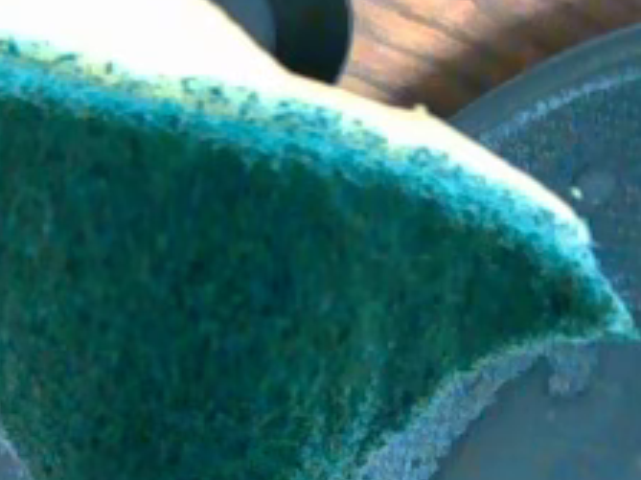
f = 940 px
[INFO] the point at x=389, y=53 camera distance: 28 cm.
[INFO] the point at x=58, y=208 vs the point at x=363, y=30 farther: The point at x=363, y=30.
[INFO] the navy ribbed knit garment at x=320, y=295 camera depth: Can't see any navy ribbed knit garment.
[INFO] the green-and-yellow sponge at x=188, y=268 camera distance: 6 cm.
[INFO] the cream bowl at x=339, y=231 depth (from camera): Not found.
